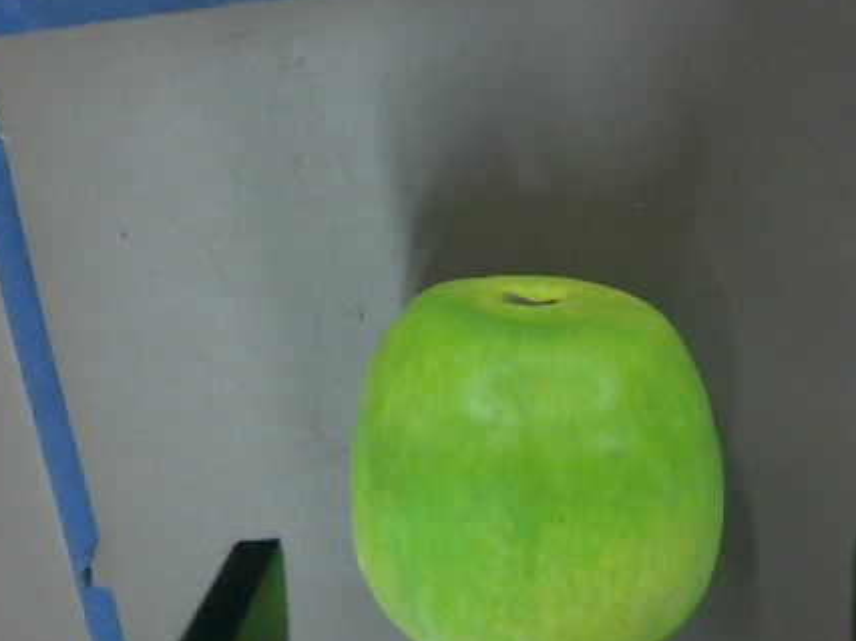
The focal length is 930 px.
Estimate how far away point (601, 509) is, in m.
0.171
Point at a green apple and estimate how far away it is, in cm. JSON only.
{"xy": [537, 467], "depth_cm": 17.1}
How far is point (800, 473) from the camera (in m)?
0.242
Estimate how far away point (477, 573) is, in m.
0.173
